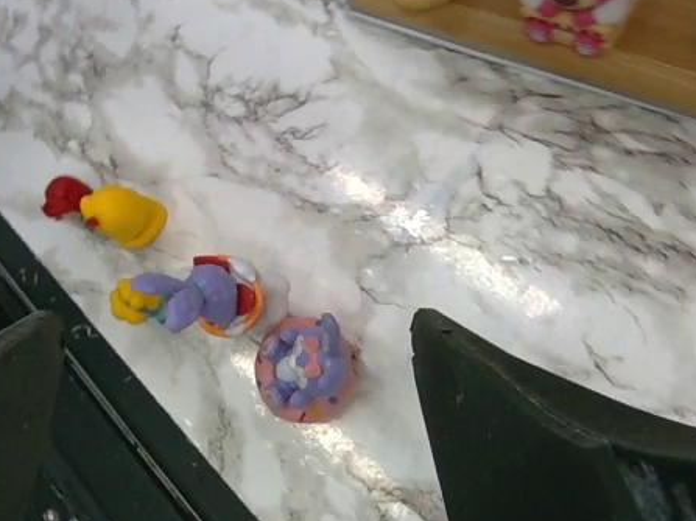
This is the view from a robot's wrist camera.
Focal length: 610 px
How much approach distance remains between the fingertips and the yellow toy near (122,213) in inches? Approx. 7.9 in
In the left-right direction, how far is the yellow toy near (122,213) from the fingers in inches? 3.4 in to the left
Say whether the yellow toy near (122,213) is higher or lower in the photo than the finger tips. Higher
